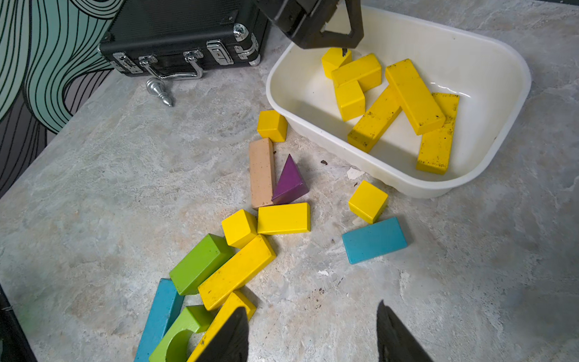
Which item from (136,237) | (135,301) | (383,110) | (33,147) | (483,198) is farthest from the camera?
(33,147)

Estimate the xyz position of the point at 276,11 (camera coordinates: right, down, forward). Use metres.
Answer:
(-0.009, -0.111, 0.170)

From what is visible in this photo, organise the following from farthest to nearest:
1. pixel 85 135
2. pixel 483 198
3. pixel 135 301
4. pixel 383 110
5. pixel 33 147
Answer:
pixel 33 147 > pixel 85 135 > pixel 135 301 > pixel 383 110 > pixel 483 198

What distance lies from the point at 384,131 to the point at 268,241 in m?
0.188

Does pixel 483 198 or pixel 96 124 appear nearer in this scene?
pixel 483 198

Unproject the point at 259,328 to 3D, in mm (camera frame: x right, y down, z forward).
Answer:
(-31, 147, 254)

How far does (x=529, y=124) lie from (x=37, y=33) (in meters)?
0.788

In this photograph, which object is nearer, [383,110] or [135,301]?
[383,110]

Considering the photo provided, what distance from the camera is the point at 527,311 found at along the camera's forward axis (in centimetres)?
18.9

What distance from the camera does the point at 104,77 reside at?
0.577 meters

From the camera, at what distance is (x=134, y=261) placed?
336mm

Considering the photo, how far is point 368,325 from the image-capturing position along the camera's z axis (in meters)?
0.224

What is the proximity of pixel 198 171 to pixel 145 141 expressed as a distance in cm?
13.2

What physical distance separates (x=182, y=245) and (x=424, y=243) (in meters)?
0.293

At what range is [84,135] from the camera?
18.66 inches

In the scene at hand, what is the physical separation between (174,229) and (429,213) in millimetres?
321

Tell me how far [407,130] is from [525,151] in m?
0.119

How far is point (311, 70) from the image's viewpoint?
0.343m

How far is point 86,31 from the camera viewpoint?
20.67 inches

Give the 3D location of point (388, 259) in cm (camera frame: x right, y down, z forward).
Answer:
(10.4, 7.6, 23.8)

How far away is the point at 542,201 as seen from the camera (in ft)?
0.700

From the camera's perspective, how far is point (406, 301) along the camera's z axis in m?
0.221

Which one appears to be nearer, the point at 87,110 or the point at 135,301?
the point at 135,301
